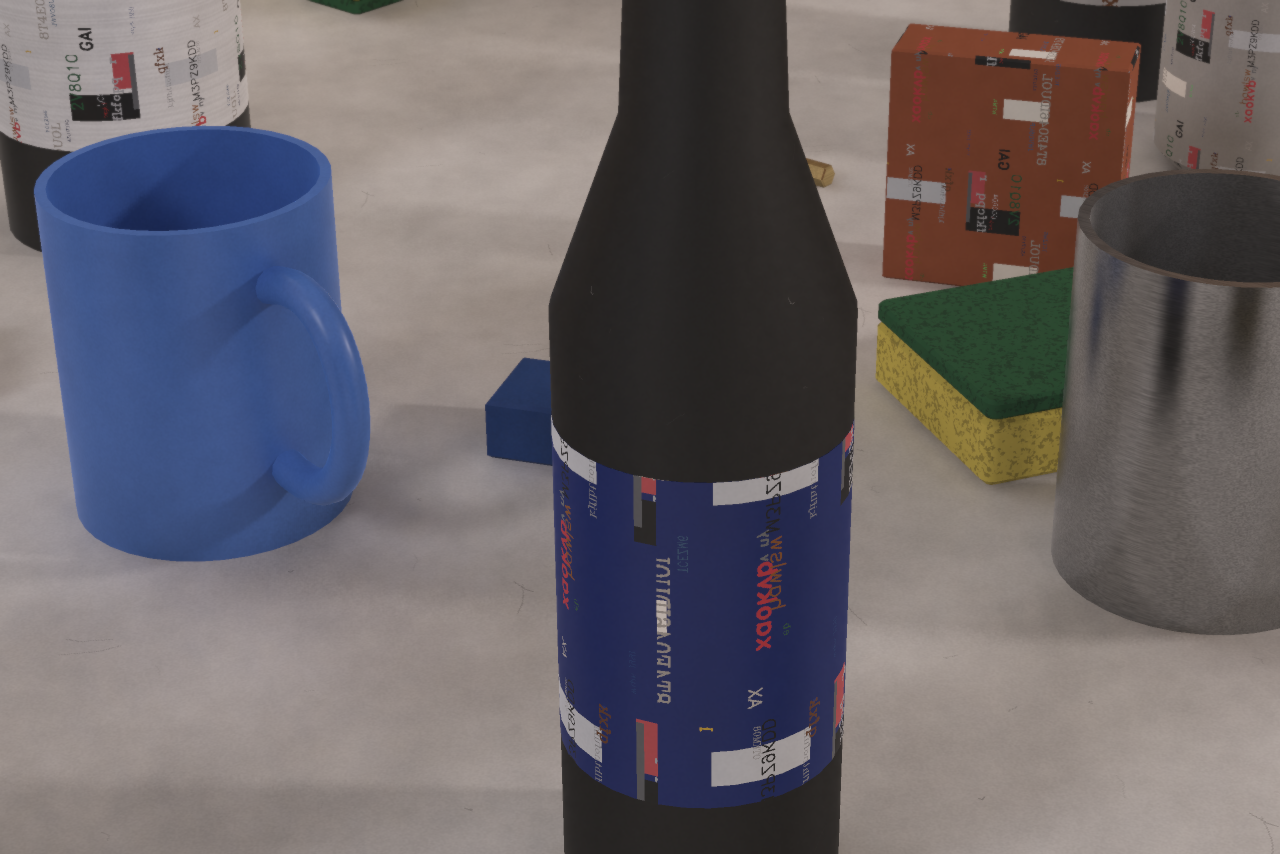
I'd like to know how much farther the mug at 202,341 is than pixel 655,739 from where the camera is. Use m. approximately 0.142 m
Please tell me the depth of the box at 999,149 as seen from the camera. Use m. approximately 0.784 m
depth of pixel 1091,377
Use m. approximately 0.610 m
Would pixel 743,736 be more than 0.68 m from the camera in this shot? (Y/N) N
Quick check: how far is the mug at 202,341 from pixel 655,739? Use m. approximately 0.202 m
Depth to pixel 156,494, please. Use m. approximately 0.647 m
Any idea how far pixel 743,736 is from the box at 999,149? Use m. approximately 0.350 m
